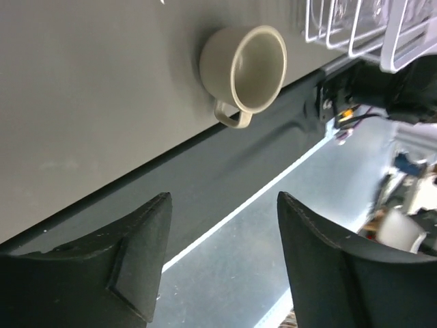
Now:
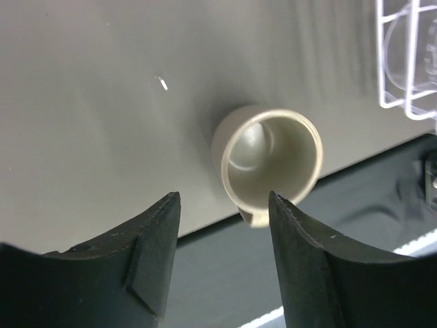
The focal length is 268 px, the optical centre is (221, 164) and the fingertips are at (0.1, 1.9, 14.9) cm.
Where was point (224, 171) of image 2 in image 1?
[233, 79]
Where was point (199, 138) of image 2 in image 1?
[186, 55]
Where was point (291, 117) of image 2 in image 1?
[271, 33]
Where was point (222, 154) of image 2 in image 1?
[231, 64]
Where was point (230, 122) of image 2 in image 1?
[225, 38]
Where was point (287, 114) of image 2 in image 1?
[270, 31]
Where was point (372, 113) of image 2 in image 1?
[295, 49]
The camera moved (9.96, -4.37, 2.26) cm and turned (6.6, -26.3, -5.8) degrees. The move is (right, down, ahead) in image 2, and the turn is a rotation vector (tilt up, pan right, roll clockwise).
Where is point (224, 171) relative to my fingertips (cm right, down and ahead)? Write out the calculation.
In image 1: (233, 79)
Lens distortion: small
Corrected for the turn = (233, 79) rotated by (-6.6, 26.3, 5.8) degrees = (375, 111)
Parallax in x = 375 − 224 = 151 px
Pixels from centre = 375 − 221 = 154 px
Depth = (focal length × move right − pixels from centre × move ahead) / parallax = (268 × 9.96 − 154 × 2.26) / 151 = (2669.28 − 348.04) / 151 = 2321.24 / 151 = 15.4 cm
Right of the camera = (x − centre x) × depth / focal length = (224 − 221) × 15.4 / 268 = 0.2 cm
Down from the camera = (y − centre y) × depth / focal length = (171 − 164) × 15.4 / 268 = 0.4 cm
Offset = (right, down, depth) − fingertips = (0.2, 0.4, 15.4) − (0.1, 1.9, 14.9) = (0.1, -1.5, 0.5) cm
Between the fingers? maybe
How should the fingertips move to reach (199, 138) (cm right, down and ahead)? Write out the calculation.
In image 1: (186, 55)
Lens distortion: small
Corrected for the turn = (186, 55) rotated by (-6.6, 26.3, 5.8) degrees = (322, 88)
Parallax in x = 322 − 199 = 123 px
Pixels from centre = 322 − 221 = 101 px
Depth = (focal length × move right − pixels from centre × move ahead) / parallax = (268 × 9.96 − 101 × 2.26) / 123 = (2669.28 − 228.26) / 123 = 2441.02 / 123 = 19.8 cm
Right of the camera = (x − centre x) × depth / focal length = (199 − 221) × 19.8 / 268 = -1.6 cm
Down from the camera = (y − centre y) × depth / focal length = (138 − 164) × 19.8 / 268 = -1.9 cm
Offset = (right, down, depth) − fingertips = (-1.6, -1.9, 19.8) − (0.1, 1.9, 14.9) = (-1.7, -3.8, 4.9) cm
Between the fingers? no
